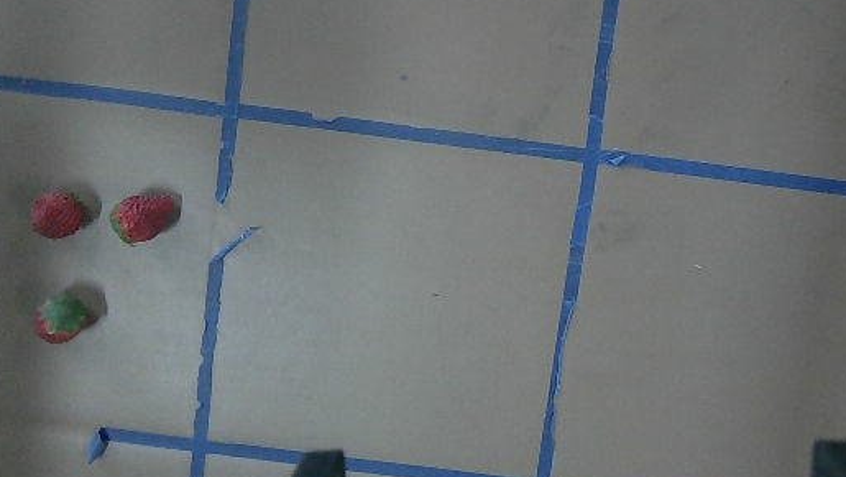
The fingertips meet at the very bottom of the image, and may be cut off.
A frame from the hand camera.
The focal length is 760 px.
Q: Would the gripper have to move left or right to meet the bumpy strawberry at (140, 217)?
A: Pretty sure it's left.
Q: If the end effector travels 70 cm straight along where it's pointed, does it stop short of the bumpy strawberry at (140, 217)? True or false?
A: false
